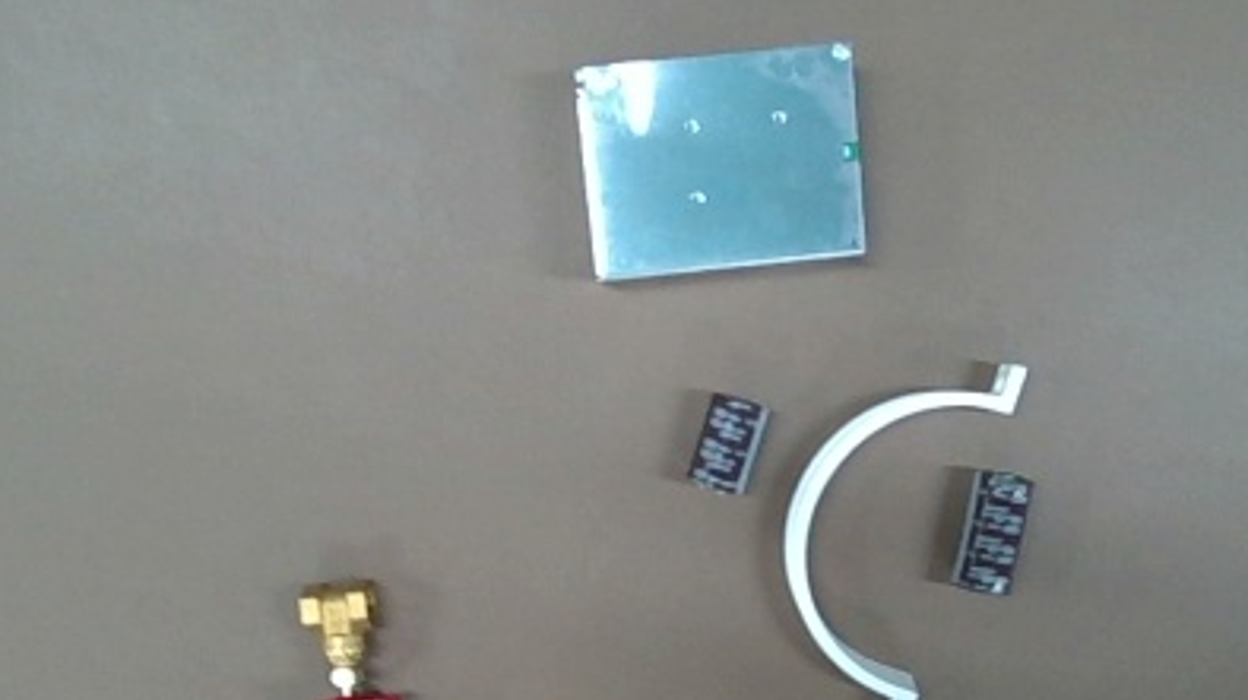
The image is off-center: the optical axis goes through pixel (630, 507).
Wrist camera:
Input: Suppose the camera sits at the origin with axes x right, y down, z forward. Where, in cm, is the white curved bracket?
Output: (13.0, 8.8, 64.6)
